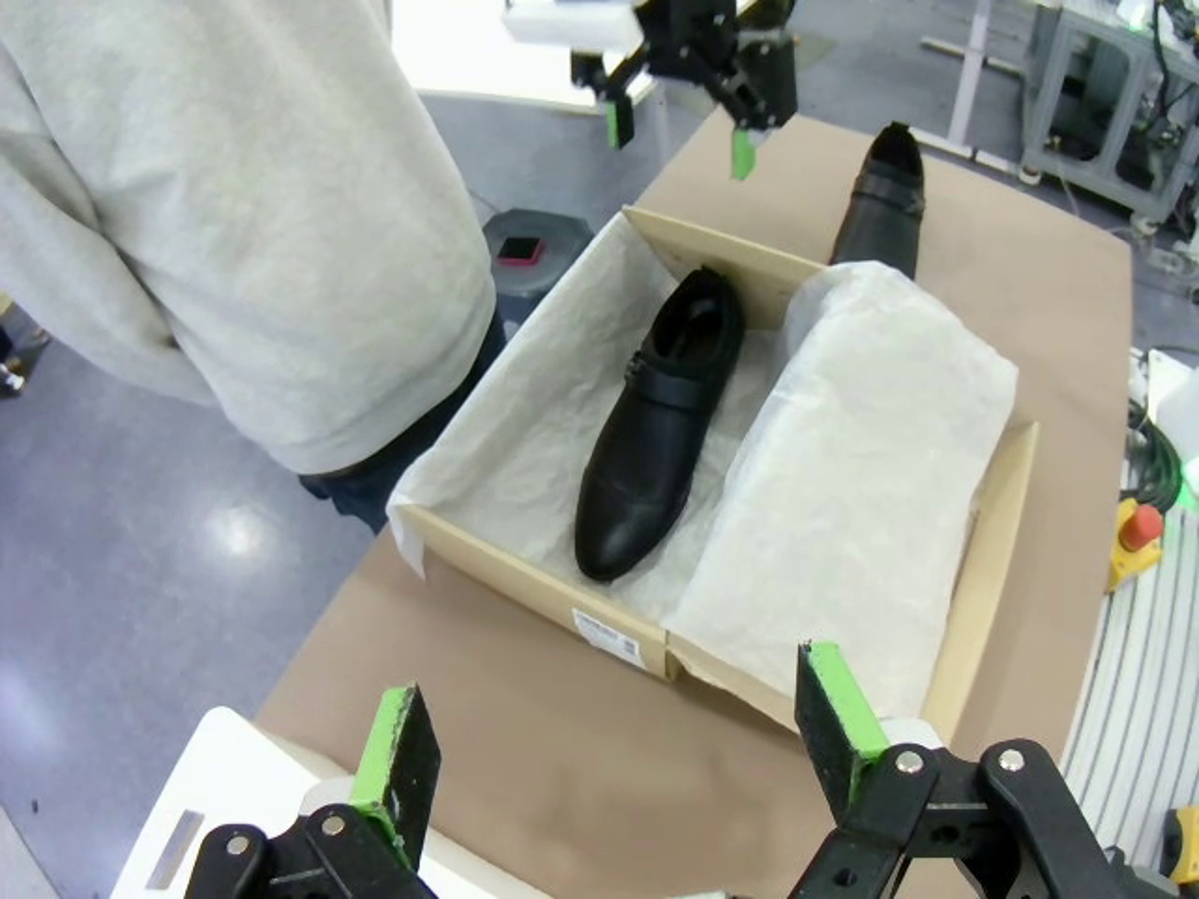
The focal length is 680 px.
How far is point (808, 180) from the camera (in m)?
0.755
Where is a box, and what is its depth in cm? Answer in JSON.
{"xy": [763, 276], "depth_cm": 56.4}
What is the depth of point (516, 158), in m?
2.251
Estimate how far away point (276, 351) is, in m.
0.555
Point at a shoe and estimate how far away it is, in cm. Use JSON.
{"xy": [639, 472], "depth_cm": 51.8}
